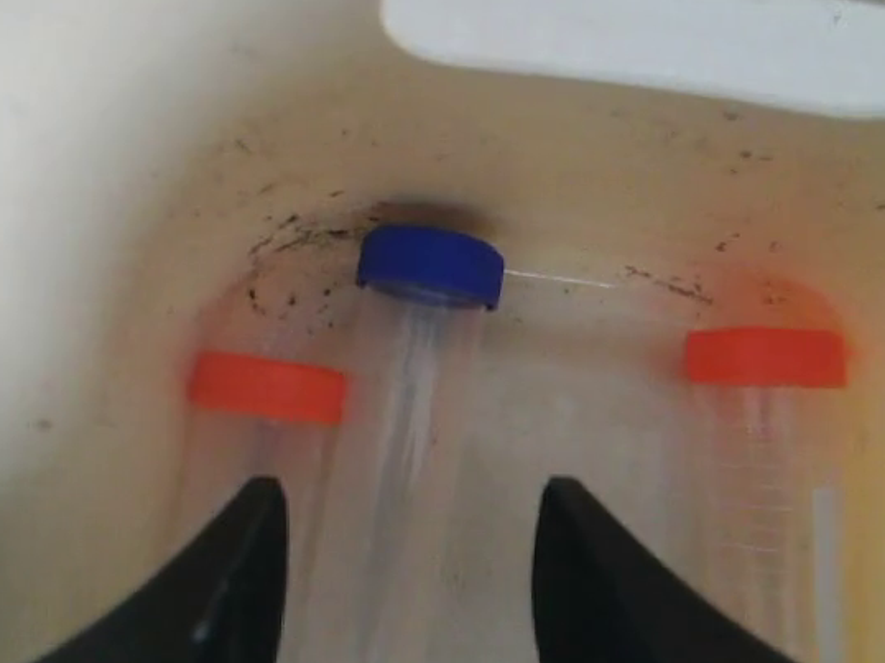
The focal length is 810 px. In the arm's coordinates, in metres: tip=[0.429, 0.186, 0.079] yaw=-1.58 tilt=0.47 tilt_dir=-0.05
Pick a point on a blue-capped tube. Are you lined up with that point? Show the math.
Blue-capped tube: at (410, 374)
Going straight down, the gripper lands at: (406, 489)
Error right in the picture ≈ 0.001 m
Error up in the picture ≈ 0.027 m
Picture right, in the arm's axes = (cos(yaw), sin(yaw)) = (cos(-1.58), sin(-1.58)) = (-0.009, -1.000)
Picture up, in the arm's axes = (-sin(yaw), cos(yaw)) = (1.000, -0.009)
Move = error right × picture right + error up × picture up = 0.001 × (-0.009, -1.000) + 0.027 × (1.000, -0.009) = (0.027, -0.001) m
New position = tip + move = (0.429, 0.186) + (0.027, -0.001) = (0.456, 0.185) m
Length of the move = √(0.027² + (-0.001)²) = 0.027 m
Lined up (within 0.02 m)? 0.027 ≥ 0.02, so no
